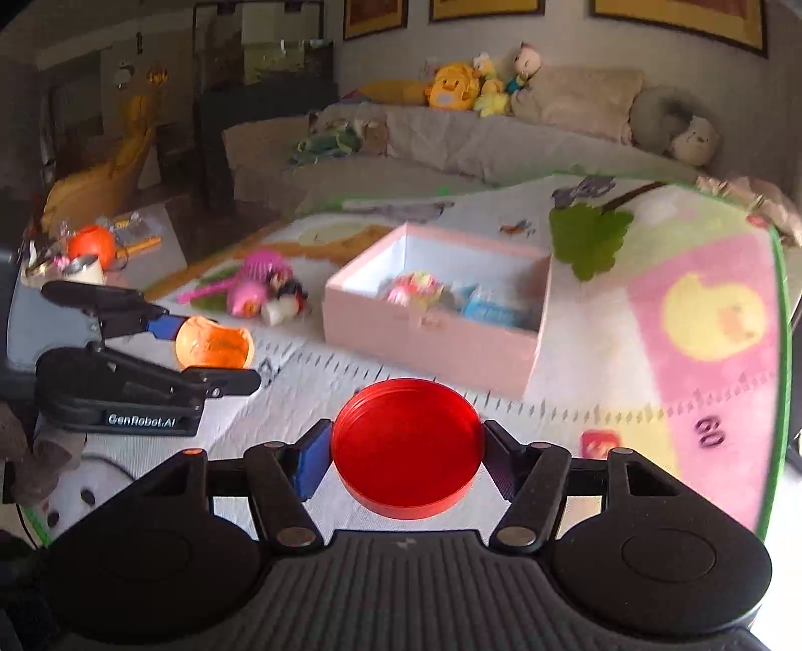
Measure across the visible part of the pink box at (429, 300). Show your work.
Physical span ≈ 20.5 cm
Edges: (332, 276), (542, 328)
Apparent span = √((542 - 332)² + (328 - 276)²) = 216 px
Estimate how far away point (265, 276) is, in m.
0.451
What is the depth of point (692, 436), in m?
0.230
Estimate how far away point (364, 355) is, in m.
0.358
